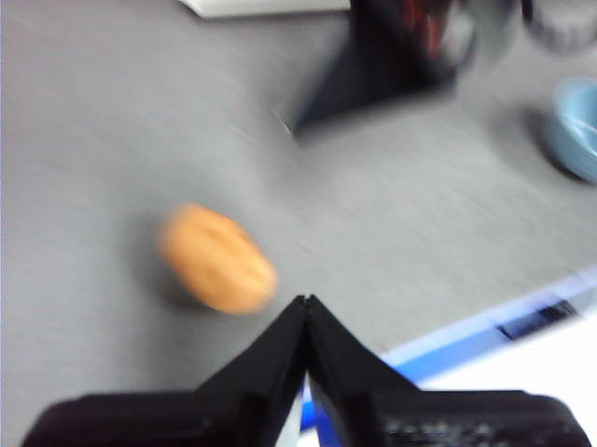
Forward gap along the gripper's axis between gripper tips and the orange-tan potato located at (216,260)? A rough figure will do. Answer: approx. 17 cm
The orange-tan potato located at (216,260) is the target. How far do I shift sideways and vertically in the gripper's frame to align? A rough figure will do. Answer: left 6 cm, down 6 cm
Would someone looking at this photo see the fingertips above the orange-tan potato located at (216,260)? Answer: no
